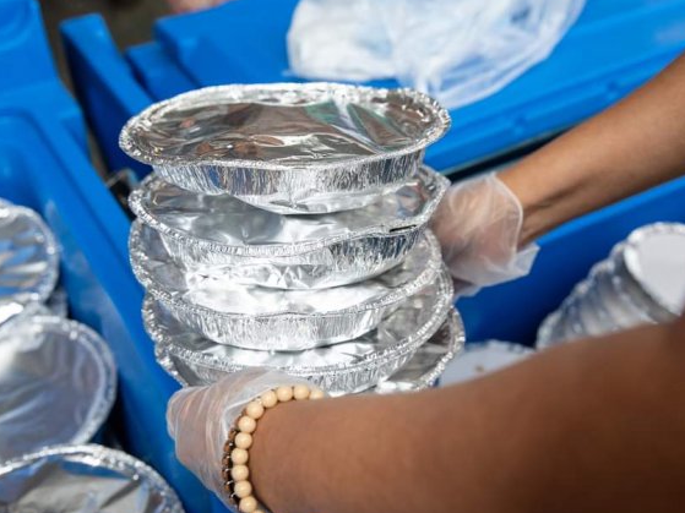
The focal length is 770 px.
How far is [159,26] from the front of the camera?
1.24m

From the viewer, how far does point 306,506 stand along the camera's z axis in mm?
488

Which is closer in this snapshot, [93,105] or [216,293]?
[216,293]

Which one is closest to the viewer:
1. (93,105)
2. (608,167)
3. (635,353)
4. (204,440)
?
(635,353)

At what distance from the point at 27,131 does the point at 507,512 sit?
3.15 ft

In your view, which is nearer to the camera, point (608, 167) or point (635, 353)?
point (635, 353)

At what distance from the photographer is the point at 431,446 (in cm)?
40

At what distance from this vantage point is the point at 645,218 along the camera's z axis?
1.08 metres

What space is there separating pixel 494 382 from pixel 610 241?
75 centimetres

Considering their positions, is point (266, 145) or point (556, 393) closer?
point (556, 393)

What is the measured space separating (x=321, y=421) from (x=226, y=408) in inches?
4.2

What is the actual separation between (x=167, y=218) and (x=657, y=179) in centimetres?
51

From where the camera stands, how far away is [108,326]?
2.97ft

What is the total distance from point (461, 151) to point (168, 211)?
1.62 ft

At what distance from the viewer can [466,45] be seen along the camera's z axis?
3.55 ft

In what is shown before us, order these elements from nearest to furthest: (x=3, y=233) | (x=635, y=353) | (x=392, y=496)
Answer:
(x=635, y=353), (x=392, y=496), (x=3, y=233)

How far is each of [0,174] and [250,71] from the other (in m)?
0.39

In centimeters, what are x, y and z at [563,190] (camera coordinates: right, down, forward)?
(24, -7, 81)

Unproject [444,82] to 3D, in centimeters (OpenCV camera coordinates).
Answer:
(14, -24, 107)

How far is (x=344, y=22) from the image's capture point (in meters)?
1.12

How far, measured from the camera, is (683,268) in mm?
990

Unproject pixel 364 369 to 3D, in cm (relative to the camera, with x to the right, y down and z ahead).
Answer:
(2, 9, 63)

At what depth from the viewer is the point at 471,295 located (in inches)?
37.5
